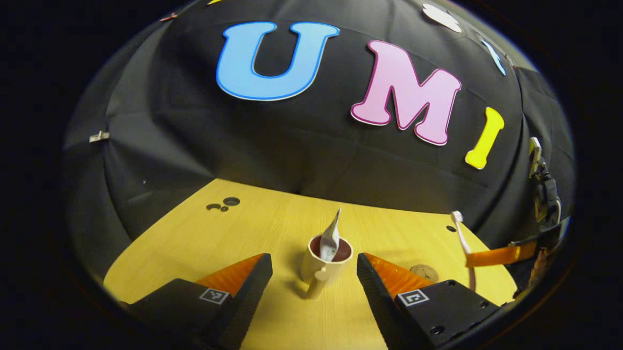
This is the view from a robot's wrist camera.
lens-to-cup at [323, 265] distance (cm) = 21.4
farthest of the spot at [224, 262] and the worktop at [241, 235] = worktop at [241, 235]
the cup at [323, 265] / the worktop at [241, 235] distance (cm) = 22.1
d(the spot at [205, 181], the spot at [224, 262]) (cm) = 41.2
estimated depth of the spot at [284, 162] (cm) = 52.2
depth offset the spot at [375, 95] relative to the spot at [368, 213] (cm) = -15.4
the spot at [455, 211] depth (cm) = 60.2
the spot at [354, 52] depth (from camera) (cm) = 33.6
